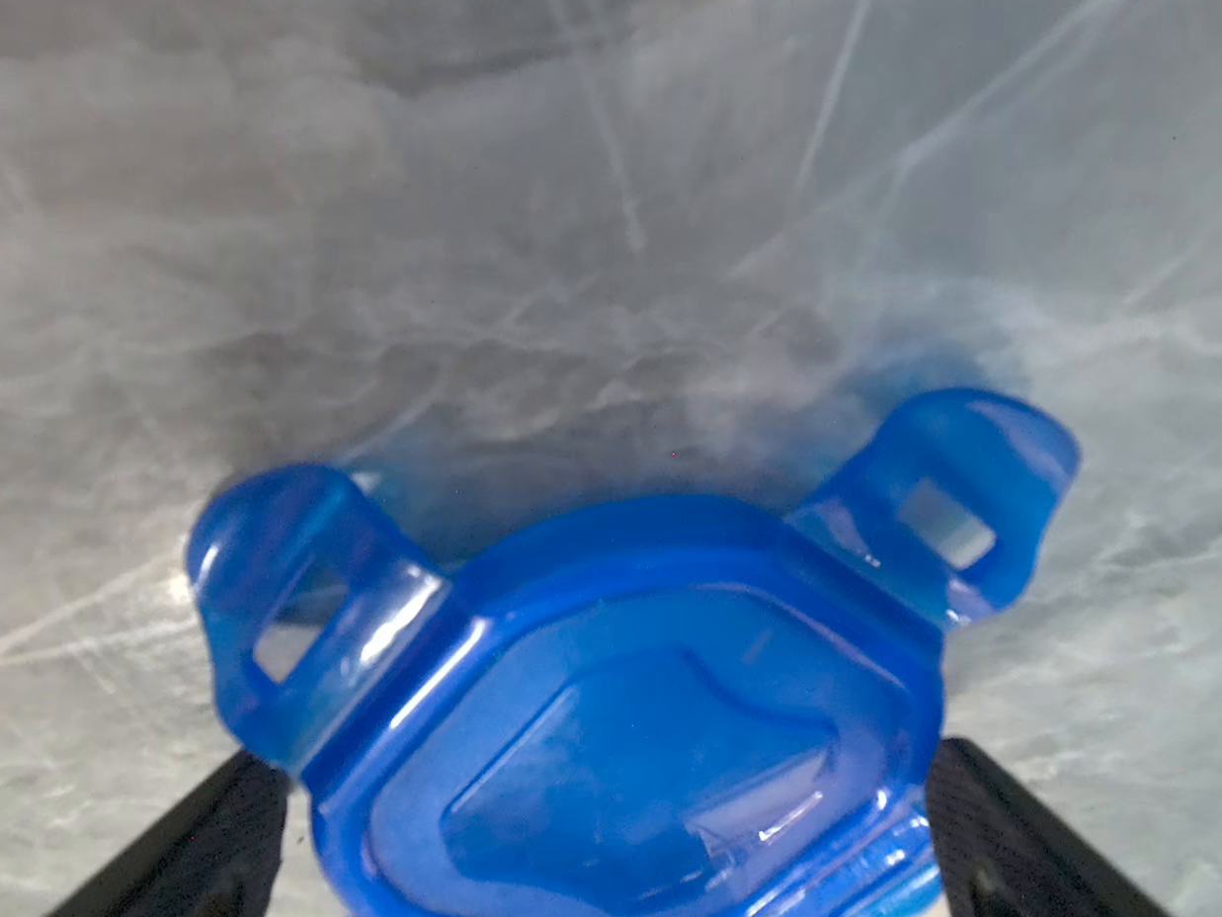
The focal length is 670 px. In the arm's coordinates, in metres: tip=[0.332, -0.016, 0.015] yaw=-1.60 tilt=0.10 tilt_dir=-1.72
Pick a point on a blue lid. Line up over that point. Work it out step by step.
Blue lid: pixel (608, 742)
Spot straight below the gripper: (608, 775)
Offset right in the picture ≈ 0.000 m
Offset up in the picture ≈ 0.013 m
Picture right, in the arm's axes = (cos(yaw), sin(yaw)) = (cos(-1.60), sin(-1.60)) = (-0.029, -1.000)
Picture up, in the arm's axes = (-sin(yaw), cos(yaw)) = (1.000, -0.029)
Move = offset right × picture right + offset up × picture up = 0.000 × (-0.029, -1.000) + 0.013 × (1.000, -0.029) = (0.013, 0.000) m
Goal = tip + move = (0.332, -0.016) + (0.013, 0.000) = (0.345, -0.016) m
Distance to move = √(0.013² + 0.000²) = 0.013 m
Lined up already (within 0.02 m)? 0.013 < 0.02, so yes
